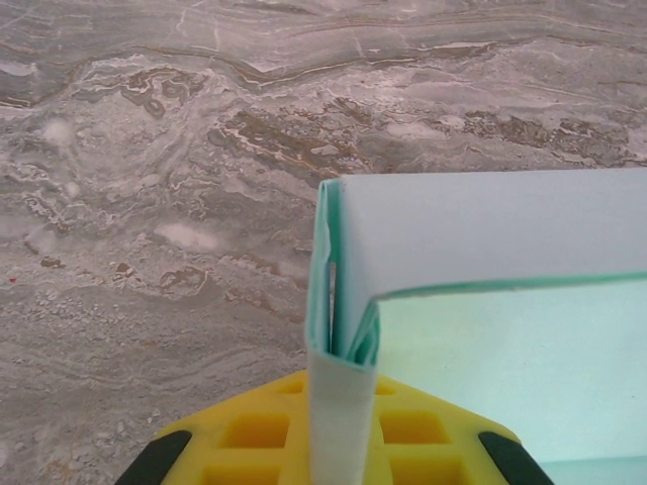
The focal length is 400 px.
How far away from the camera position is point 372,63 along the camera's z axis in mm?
295

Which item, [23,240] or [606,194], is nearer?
[606,194]

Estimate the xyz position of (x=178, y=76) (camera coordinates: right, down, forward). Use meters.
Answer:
(-0.102, -0.113, 0.267)

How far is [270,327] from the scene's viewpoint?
0.184 m

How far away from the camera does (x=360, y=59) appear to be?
296 mm

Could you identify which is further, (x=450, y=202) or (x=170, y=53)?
(x=170, y=53)

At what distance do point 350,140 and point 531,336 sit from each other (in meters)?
0.181

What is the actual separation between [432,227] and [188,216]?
0.165m

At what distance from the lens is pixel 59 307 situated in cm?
17.9

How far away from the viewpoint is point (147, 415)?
16.0 centimetres

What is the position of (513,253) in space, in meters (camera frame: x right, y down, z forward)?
(0.033, 0.002, 0.070)

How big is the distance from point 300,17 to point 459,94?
0.142 meters

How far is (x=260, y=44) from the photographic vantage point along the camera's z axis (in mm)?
294

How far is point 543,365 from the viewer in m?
0.103

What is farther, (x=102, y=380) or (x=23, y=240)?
(x=23, y=240)

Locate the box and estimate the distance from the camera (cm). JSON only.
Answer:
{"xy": [485, 254], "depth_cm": 6.9}

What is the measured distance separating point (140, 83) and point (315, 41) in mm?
132

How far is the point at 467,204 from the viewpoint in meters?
0.084
